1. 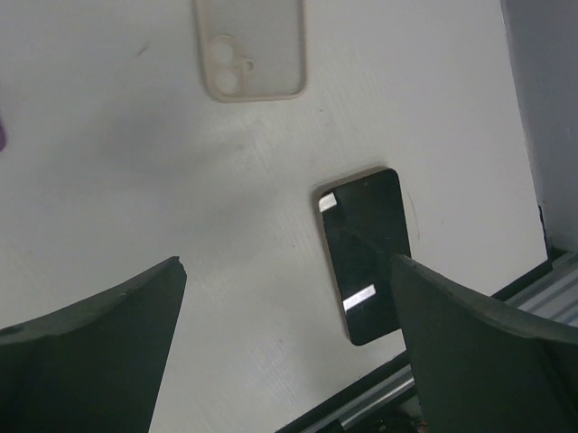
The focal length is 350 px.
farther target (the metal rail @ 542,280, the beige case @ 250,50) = the metal rail
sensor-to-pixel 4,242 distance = 24 cm
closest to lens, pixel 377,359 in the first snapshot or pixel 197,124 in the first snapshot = pixel 197,124 in the first snapshot
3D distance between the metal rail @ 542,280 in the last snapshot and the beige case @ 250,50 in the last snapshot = 40 cm
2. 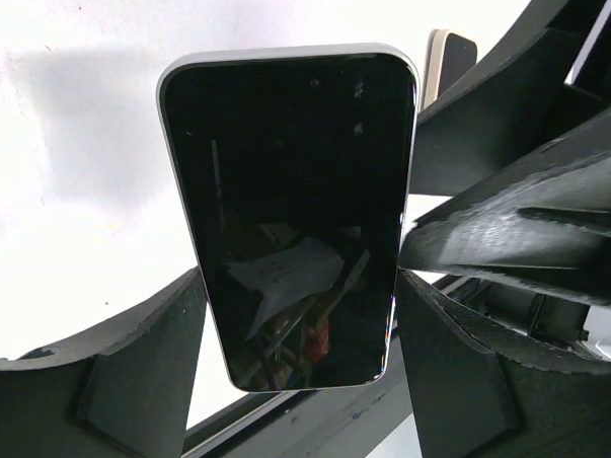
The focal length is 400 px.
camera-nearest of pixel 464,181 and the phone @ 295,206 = the phone @ 295,206
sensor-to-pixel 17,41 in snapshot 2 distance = 15 cm
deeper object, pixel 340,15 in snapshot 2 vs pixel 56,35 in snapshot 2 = pixel 340,15 in snapshot 2
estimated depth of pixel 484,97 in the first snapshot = 31 cm
